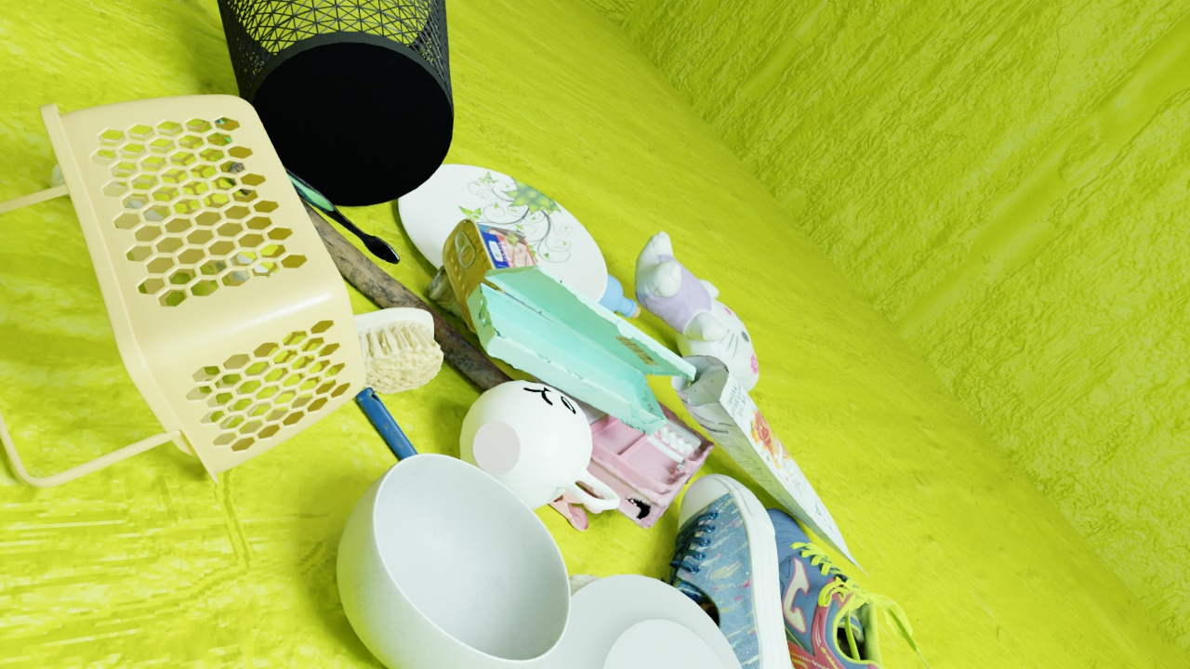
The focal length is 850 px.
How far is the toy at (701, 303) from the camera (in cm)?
104.6
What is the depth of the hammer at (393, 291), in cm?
69.7
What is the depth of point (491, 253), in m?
0.694
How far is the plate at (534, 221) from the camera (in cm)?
87.9
